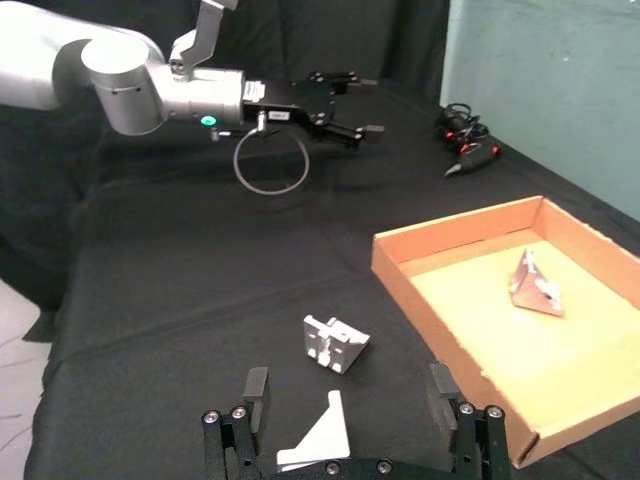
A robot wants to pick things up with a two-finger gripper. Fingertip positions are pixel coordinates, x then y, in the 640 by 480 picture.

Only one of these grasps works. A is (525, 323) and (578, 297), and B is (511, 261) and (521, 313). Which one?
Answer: B

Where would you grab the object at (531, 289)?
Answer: [[511, 260], [551, 319]]

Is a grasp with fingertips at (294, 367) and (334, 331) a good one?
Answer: Yes

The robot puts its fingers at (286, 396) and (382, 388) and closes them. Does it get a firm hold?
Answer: No

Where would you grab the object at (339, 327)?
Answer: [[283, 336], [382, 366]]

